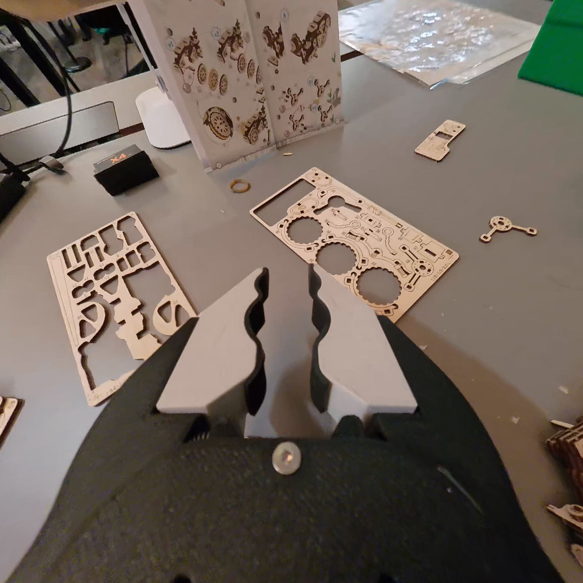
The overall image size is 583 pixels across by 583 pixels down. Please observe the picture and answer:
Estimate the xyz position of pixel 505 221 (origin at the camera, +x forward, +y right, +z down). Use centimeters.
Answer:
(20.5, 18.0, -5.8)

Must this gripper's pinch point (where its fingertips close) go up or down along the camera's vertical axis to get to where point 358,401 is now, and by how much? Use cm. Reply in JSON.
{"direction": "down", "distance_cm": 4.4}

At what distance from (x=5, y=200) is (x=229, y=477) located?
40.2 cm

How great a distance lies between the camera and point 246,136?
25.5 centimetres

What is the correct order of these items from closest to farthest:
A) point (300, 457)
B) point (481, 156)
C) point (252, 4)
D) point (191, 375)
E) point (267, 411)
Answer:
point (300, 457) < point (191, 375) < point (267, 411) < point (252, 4) < point (481, 156)

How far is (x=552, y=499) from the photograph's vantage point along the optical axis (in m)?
0.127

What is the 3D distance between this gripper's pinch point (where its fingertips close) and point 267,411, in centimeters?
9.4

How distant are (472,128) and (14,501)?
1.614 feet

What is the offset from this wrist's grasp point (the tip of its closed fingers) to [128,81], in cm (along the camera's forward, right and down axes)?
(24.9, -26.8, -32.9)

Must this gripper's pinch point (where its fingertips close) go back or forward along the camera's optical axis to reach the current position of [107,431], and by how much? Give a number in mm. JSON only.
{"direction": "back", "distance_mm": 95}

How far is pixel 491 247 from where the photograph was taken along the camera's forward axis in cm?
19.9

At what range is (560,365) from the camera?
15.5 centimetres

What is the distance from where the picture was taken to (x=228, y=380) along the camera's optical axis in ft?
0.229

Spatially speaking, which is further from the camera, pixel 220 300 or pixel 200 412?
pixel 220 300

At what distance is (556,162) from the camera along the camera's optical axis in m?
0.233

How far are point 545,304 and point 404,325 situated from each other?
100 millimetres

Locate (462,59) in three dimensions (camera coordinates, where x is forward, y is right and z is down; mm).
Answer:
(333, 233, -316)

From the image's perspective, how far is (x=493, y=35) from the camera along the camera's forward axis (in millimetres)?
356

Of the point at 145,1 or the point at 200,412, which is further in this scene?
the point at 145,1

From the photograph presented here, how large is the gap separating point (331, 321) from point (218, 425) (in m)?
0.051

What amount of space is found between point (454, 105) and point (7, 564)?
0.532 metres

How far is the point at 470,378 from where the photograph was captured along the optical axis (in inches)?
6.17

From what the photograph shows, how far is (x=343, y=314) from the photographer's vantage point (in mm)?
95

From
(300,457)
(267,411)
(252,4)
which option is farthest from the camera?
(252,4)

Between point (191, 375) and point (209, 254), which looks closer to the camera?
point (191, 375)

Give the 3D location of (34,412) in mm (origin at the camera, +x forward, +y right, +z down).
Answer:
(171, -180, 85)

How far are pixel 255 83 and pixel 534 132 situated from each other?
291mm
